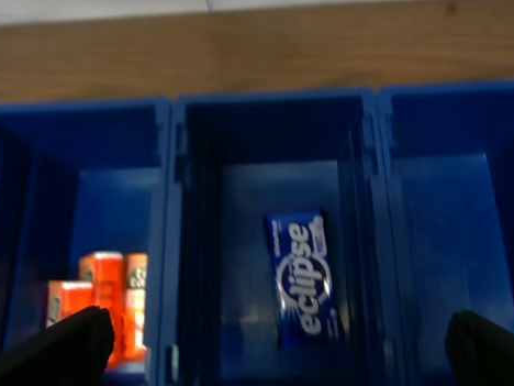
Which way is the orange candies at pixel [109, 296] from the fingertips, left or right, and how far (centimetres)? Left by 9.8 cm
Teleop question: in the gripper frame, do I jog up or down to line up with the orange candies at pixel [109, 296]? Down
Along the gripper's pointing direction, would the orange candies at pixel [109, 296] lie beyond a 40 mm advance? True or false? True
